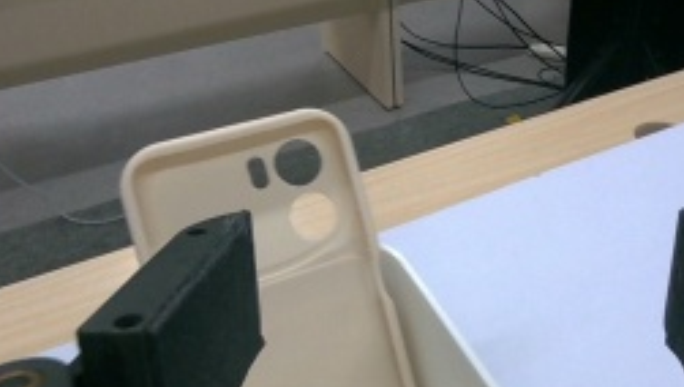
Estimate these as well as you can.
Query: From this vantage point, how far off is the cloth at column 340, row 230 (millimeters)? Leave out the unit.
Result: Not in this picture
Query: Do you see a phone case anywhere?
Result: Yes
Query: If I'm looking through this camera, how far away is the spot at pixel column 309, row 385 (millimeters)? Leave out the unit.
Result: 229
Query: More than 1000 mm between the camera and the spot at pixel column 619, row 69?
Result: Yes
